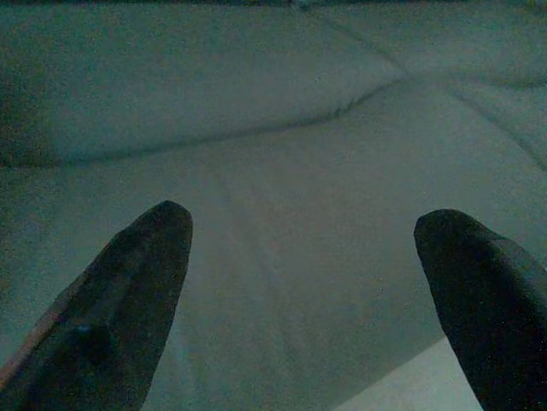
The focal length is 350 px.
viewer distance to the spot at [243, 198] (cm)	25.6
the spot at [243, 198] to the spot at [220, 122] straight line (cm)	11.9
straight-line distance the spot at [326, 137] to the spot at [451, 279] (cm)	26.8
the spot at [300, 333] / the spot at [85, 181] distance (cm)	18.5
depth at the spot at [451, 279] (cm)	8.2
